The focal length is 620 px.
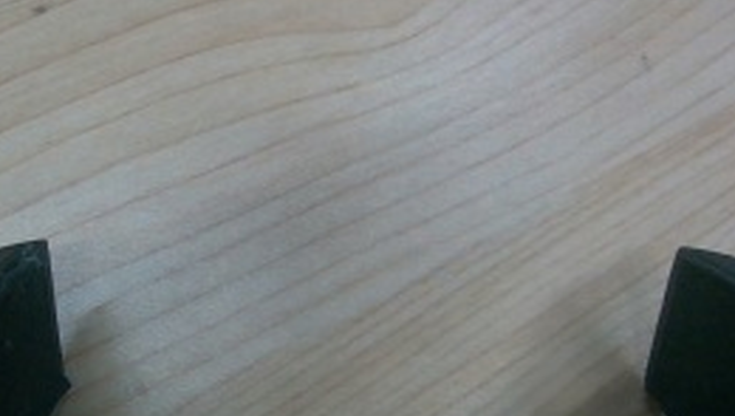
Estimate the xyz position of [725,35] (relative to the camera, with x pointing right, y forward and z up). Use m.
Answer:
(0.073, 0.138, 0.035)

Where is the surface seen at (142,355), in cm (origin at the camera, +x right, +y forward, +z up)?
(-3.6, 9.3, -2.3)

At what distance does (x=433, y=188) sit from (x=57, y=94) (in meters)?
0.073

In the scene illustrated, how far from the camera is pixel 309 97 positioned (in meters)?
0.119

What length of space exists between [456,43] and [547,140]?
1.06 inches

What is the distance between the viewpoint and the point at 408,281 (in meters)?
0.104

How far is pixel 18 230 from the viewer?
3.92 inches

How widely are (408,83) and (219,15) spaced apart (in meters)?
0.041

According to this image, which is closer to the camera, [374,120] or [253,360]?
[253,360]

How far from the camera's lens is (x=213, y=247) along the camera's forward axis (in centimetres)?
10.3

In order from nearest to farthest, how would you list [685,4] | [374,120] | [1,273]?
[1,273] < [374,120] < [685,4]

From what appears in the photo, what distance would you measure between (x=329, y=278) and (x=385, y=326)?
1.2 cm

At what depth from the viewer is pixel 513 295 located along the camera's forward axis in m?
0.106

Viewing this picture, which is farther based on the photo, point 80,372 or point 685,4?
point 685,4

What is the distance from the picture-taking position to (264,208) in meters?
0.107

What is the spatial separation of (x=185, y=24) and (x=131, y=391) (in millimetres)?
74

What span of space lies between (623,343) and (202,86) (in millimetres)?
88

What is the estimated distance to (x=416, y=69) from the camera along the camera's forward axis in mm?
125

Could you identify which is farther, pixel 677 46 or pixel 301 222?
pixel 677 46

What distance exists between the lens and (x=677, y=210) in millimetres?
117

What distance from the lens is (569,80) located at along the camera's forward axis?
128 millimetres

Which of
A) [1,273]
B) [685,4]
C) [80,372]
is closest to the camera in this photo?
[1,273]

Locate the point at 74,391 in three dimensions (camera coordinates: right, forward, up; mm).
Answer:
(-45, 89, -29)
